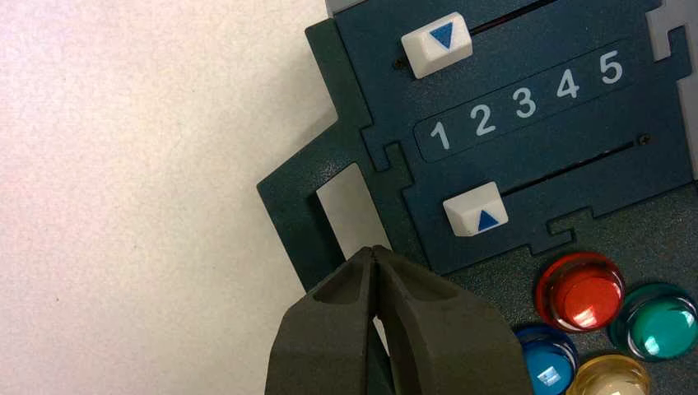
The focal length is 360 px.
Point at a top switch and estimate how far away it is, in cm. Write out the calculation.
Position in the image: (437, 45)
Opposite edges: (429, 24), (447, 65)
Size in pixels = sqrt((447 - 429)**2 + (65 - 24)**2) = 45 px
Actual size ~ 1.3 cm
Depth = focal length * actual size / size in pixels = 360 * 1.3 / 45 = 10.4 cm
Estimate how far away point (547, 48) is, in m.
0.109
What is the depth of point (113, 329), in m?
0.224
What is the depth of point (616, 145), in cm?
11.7
